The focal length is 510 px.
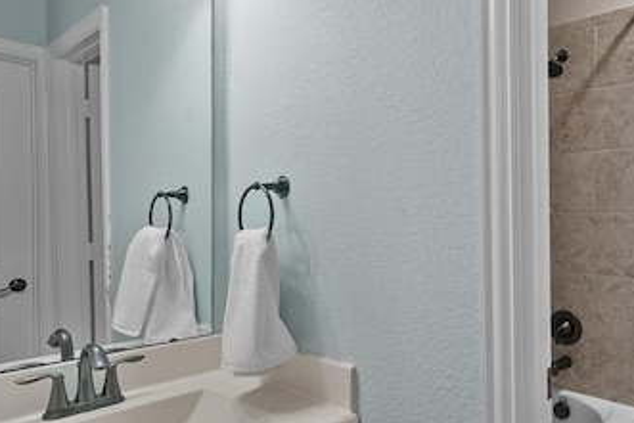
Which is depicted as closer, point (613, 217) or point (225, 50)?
point (225, 50)

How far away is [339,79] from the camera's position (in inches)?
45.5

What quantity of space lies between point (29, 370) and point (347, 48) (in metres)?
0.98

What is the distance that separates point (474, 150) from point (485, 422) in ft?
1.60

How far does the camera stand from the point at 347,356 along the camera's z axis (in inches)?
45.1

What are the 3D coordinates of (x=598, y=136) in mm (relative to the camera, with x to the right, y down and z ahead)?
(1274, -341, 2091)

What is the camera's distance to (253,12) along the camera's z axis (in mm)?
1436

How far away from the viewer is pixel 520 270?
33.2 inches

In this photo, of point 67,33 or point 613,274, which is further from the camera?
point 613,274

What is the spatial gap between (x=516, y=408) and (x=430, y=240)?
345mm

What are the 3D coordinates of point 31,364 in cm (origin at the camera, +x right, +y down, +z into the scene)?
(-59, 34, 127)

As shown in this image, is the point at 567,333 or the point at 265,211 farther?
the point at 567,333

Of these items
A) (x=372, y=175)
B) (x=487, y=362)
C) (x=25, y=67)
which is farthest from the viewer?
(x=25, y=67)

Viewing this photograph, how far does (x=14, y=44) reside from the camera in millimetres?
1309

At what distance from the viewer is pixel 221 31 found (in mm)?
1548

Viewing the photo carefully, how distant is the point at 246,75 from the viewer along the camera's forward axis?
1.46 metres

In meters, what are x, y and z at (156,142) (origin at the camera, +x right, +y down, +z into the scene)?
(-0.40, -0.18, 1.48)

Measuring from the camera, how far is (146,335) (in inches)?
56.1

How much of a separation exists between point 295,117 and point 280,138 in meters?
0.08

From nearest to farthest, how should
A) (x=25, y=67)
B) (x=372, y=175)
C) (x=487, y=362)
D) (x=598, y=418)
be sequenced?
(x=487, y=362) → (x=372, y=175) → (x=25, y=67) → (x=598, y=418)

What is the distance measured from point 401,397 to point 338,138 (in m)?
0.57

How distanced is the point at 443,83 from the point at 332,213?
15.8 inches

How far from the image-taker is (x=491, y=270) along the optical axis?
2.77 feet
